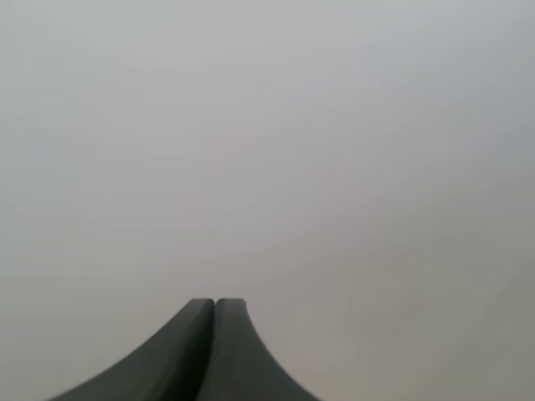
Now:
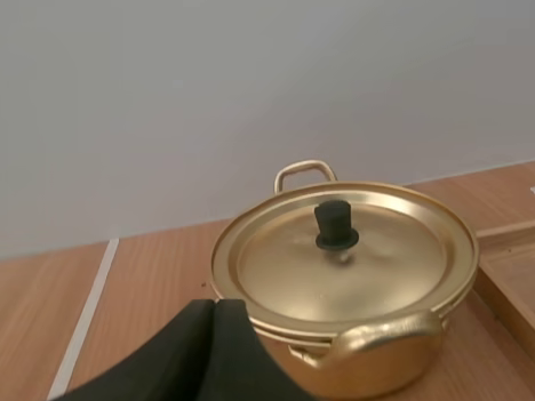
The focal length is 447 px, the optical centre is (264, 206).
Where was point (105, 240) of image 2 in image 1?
out of view
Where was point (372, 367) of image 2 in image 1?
out of view
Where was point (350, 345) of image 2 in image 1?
out of view
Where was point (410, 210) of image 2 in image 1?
out of view
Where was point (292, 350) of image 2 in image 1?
out of view
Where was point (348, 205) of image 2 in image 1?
out of view
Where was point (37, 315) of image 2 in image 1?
out of view
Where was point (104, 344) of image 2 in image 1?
out of view
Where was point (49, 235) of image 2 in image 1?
out of view
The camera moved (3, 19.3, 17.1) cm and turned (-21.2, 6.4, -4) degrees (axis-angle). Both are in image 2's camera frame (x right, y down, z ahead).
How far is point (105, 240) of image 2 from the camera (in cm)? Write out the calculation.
Same point in image 1: out of view, so can't triangulate
Estimated depth ≈ 50.5 cm
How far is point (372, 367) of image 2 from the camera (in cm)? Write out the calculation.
Same point in image 1: out of view, so can't triangulate
Estimated depth ≈ 24.2 cm
